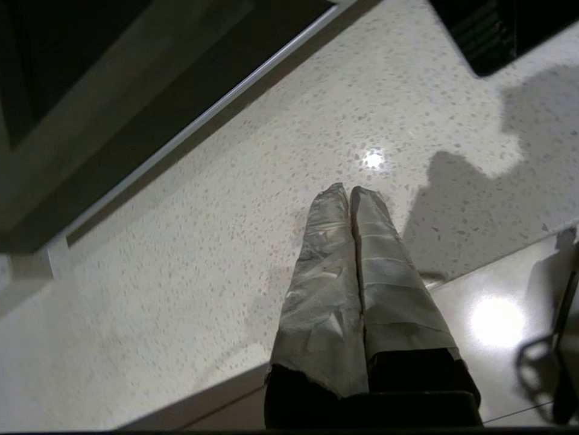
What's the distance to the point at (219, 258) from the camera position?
0.337 m
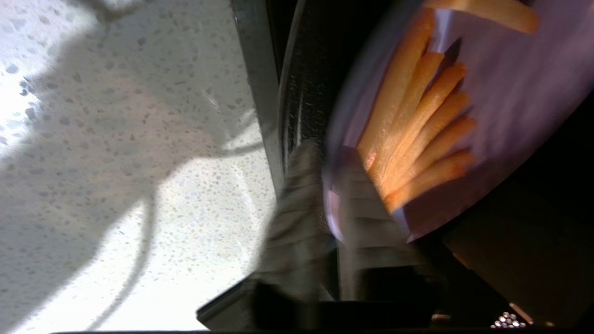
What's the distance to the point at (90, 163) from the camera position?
0.168 m
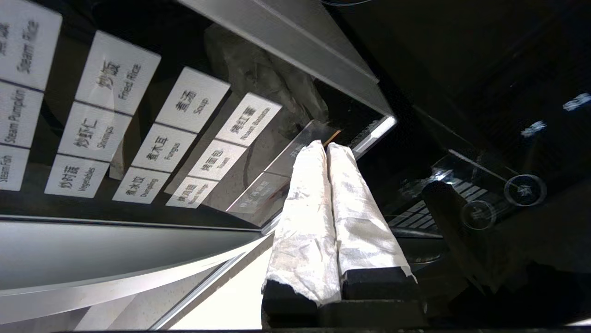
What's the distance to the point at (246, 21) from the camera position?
0.095 m
